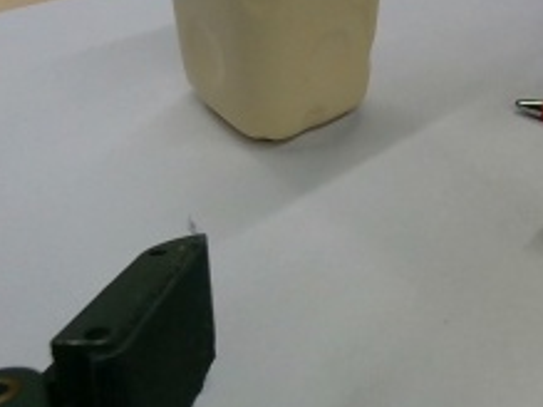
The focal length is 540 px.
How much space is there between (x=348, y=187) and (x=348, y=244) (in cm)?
3.8

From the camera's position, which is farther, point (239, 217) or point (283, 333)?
point (239, 217)

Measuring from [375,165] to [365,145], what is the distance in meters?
0.017

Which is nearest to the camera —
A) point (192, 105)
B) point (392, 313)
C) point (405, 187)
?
point (392, 313)

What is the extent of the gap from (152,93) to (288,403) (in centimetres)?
20.8

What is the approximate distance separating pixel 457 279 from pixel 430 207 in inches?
1.76

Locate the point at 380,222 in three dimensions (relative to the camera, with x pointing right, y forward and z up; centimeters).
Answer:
(5.1, 24.7, -0.9)

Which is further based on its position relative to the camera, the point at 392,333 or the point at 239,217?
the point at 239,217

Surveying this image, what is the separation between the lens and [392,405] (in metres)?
0.181

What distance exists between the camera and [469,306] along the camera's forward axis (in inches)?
8.27

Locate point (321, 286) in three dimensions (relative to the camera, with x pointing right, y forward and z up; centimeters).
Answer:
(2.1, 22.1, -3.4)

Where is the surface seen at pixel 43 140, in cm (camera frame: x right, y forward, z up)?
(-11.4, 29.6, 3.2)

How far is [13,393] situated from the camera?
6.8 centimetres

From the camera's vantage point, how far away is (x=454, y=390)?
7.25 inches

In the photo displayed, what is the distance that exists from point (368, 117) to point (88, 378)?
262 mm

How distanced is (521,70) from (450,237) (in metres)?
0.173

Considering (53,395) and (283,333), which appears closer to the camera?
(53,395)

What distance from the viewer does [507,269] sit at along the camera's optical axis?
22.4 centimetres

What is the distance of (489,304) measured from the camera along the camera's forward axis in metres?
0.211

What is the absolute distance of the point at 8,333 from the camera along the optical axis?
210 millimetres

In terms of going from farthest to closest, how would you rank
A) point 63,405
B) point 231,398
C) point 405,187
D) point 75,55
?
point 75,55
point 405,187
point 231,398
point 63,405

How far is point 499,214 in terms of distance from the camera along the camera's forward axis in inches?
9.77

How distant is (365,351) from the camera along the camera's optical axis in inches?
7.79
